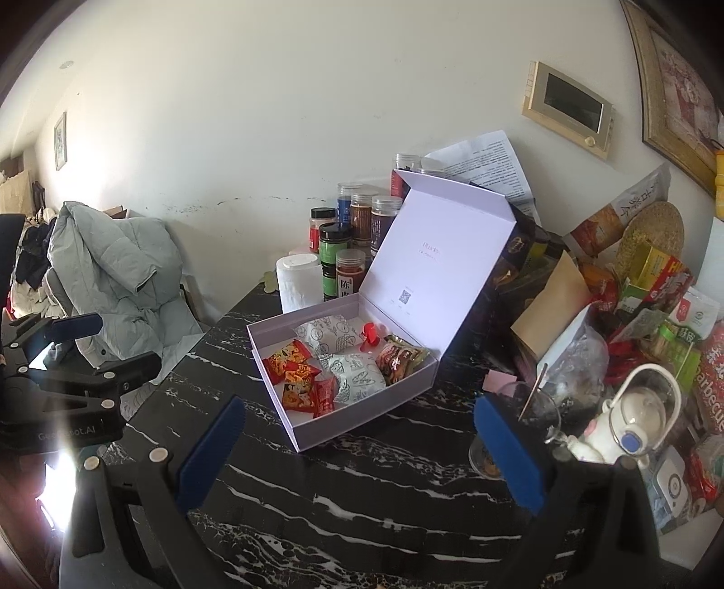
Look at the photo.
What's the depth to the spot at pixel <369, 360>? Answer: 41.1cm.
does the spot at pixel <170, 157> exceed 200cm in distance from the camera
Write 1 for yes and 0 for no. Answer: 0
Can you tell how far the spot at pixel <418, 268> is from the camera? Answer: 43.6cm.
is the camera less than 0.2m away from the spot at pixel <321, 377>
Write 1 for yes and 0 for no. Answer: 0
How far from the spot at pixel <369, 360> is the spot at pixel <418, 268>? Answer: 16.5cm.
